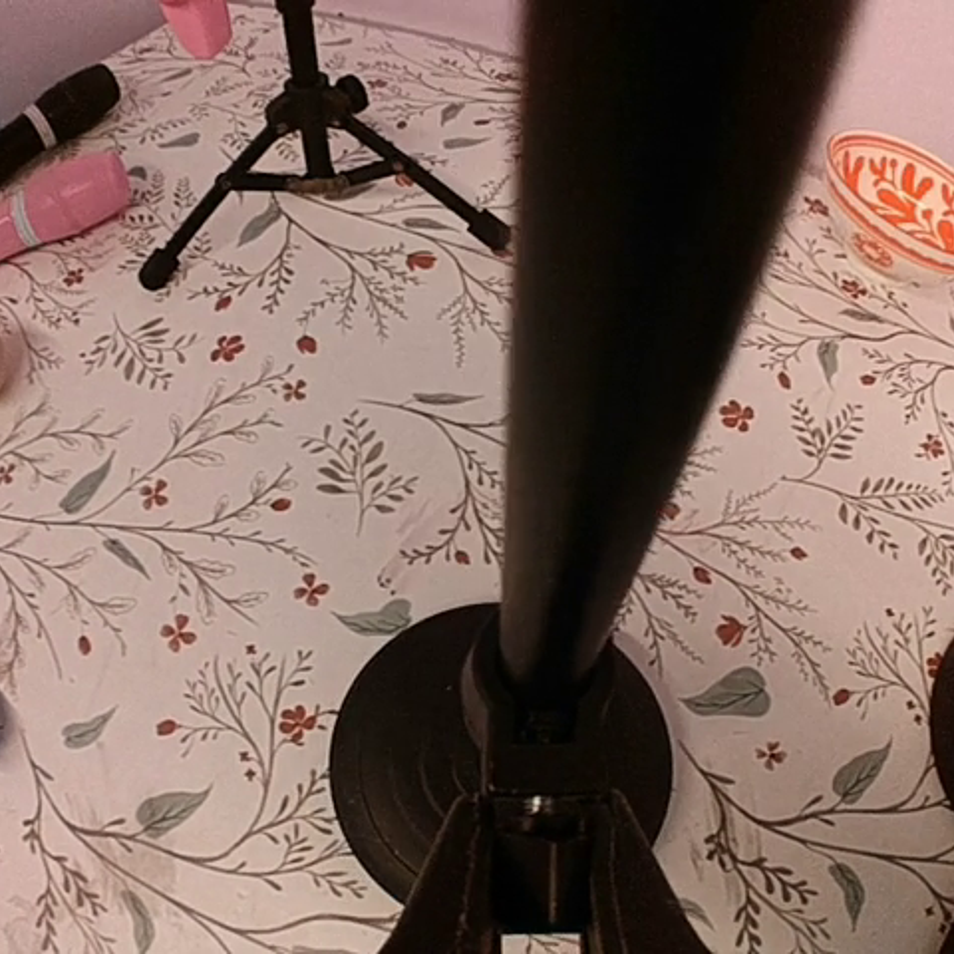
Along where the gripper points, the separation between its tips and the black tripod stand at (315, 104) is 27.2 cm.
Along where the gripper points, the separation between its tips and the orange bowl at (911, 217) is 32.9 cm.
Along where the gripper points, the separation between its tips and the pink microphone at (203, 38) is 19.2 cm.
Going by the hand-eye camera, the hand must shift toward the black tripod stand at (315, 104) up.
